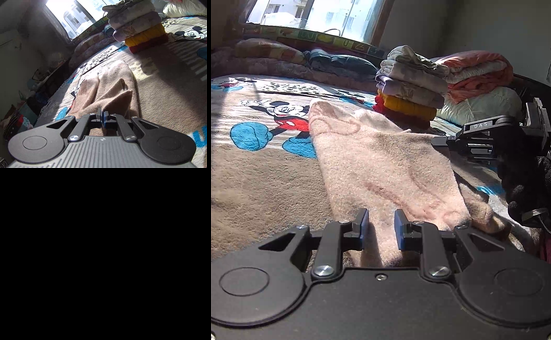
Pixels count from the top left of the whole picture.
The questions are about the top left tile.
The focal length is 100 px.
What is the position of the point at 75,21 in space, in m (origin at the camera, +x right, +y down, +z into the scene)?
(-0.513, -1.272, 1.488)

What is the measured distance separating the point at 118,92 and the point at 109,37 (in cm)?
110.3

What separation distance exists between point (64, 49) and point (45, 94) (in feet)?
3.276

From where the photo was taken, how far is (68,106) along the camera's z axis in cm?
42.3

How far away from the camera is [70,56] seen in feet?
5.994

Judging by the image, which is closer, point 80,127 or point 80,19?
point 80,127

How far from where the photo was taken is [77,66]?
1434mm

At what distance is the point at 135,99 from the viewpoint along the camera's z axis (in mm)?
195

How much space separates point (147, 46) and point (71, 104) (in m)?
0.426

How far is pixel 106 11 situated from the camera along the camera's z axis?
315mm

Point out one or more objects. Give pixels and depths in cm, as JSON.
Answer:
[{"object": "grey-brown blanket", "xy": [168, 80], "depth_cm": 18.2}]

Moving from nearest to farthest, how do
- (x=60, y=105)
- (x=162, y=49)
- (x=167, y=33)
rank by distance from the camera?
(x=162, y=49) → (x=167, y=33) → (x=60, y=105)

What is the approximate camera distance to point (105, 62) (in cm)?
57.6

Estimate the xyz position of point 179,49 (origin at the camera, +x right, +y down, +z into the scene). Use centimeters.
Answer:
(25.0, -12.3, 21.9)

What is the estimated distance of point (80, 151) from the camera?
1.74 inches

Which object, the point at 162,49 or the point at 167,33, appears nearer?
the point at 162,49

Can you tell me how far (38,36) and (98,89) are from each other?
2.310 metres

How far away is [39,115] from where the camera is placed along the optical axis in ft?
2.365
